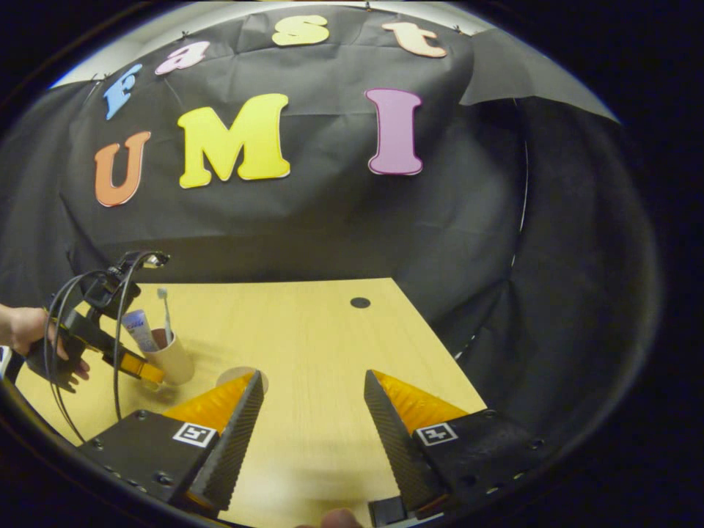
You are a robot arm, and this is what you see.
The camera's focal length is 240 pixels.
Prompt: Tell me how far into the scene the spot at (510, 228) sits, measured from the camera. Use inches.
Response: 26.0 inches

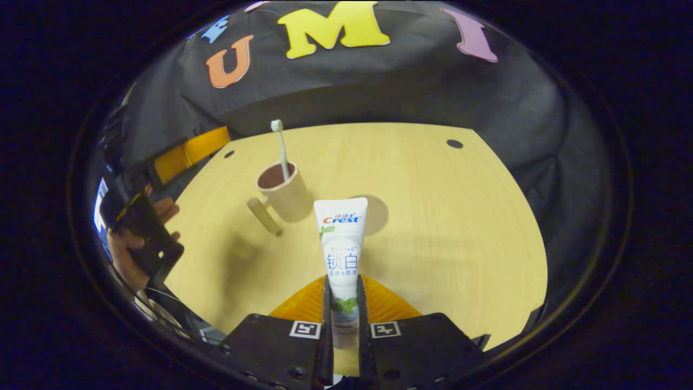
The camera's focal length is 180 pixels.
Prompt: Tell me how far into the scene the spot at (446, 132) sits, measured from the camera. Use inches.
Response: 19.3 inches

